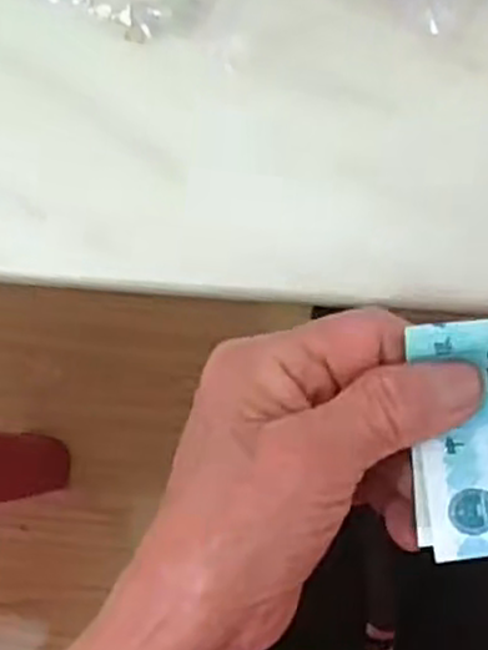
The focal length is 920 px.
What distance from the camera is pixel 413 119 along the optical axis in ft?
1.065

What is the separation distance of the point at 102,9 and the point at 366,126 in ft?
0.326

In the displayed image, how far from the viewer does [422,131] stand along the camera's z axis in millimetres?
324

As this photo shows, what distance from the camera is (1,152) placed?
0.337 meters

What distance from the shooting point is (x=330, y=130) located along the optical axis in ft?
1.071

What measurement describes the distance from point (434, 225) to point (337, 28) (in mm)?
76

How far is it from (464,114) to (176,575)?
7.36 inches

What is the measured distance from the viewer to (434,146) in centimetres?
32.3

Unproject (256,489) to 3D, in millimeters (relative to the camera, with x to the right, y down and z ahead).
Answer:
(3, 44, 241)

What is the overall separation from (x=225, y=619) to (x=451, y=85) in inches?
7.78

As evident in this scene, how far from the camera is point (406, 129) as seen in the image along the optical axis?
324mm

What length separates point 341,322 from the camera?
0.868ft

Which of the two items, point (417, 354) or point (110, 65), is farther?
point (110, 65)

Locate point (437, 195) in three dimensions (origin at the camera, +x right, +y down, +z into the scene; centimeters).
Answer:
(6.7, -4.5, 32.2)

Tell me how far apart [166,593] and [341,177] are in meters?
0.158

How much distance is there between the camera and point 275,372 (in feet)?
0.841

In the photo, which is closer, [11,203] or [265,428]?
[265,428]

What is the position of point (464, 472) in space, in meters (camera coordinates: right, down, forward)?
(0.063, 0.042, 0.255)

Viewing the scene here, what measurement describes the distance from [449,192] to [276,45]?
3.08 inches

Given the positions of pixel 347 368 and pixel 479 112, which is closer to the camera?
pixel 347 368

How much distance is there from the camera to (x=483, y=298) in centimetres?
31.8
